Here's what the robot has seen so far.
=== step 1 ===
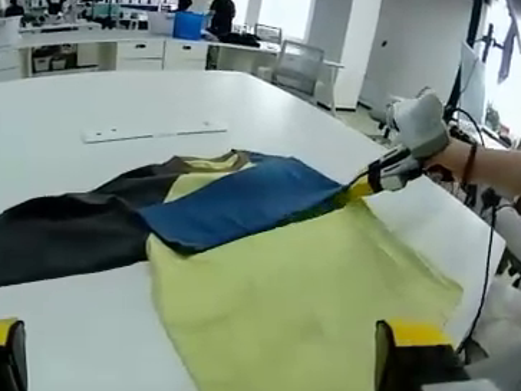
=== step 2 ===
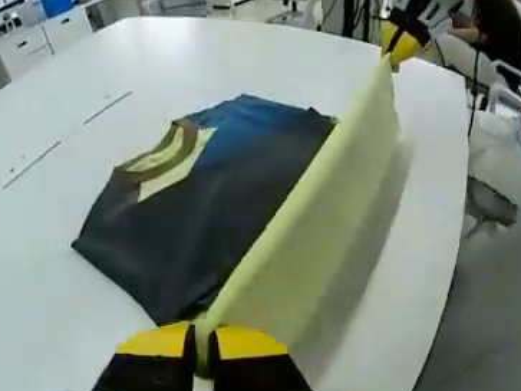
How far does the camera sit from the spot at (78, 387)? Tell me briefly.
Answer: Around 18.6 cm.
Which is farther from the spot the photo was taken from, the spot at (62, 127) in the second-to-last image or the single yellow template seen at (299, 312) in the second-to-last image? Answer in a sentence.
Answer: The spot at (62, 127) in the second-to-last image, it's more distant.
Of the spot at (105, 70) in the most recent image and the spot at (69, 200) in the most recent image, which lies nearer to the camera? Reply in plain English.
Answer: Looks like the spot at (69, 200) in the most recent image.
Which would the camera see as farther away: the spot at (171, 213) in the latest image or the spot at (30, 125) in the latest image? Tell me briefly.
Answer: The spot at (30, 125) in the latest image.
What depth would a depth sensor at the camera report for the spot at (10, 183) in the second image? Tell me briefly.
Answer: Around 36.7 cm.
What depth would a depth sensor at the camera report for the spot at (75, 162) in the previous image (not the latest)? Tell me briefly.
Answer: Looks like 40.9 cm.
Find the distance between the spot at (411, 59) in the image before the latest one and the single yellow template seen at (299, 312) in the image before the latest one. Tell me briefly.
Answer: Looks like 509.7 cm.
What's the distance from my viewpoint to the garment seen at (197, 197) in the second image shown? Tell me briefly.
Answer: Close to 32.5 cm.
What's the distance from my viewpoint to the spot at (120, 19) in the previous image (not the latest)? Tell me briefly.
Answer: Looks like 428.6 cm.
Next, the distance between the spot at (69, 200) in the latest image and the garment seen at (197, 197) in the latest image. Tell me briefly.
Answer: About 17.5 cm apart.
